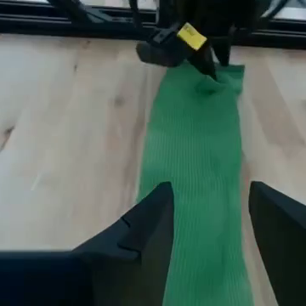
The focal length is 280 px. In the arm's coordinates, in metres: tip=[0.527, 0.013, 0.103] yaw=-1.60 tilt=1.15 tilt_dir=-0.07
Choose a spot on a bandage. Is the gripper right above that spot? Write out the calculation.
Bandage: at (191, 145)
Where the gripper would land: (188, 294)
Gap right in the image ≈ 0.004 m
Gap up in the image ≈ 0.142 m
Image right, in the arm's axes = (cos(yaw), sin(yaw)) = (cos(-1.60), sin(-1.60)) = (-0.029, -1.000)
Image up, in the arm's axes = (-sin(yaw), cos(yaw)) = (1.000, -0.029)
Move = gap right × image right + gap up × image up = 0.004 × (-0.029, -1.000) + 0.142 × (1.000, -0.029) = (0.142, -0.008) m
Goal = tip + move = (0.527, 0.013) + (0.142, -0.008) = (0.669, 0.005) m
Length of the move = √(0.142² + (-0.008)²) = 0.142 m
Lined up (within 0.02 m)? 0.142 ≥ 0.02, so no
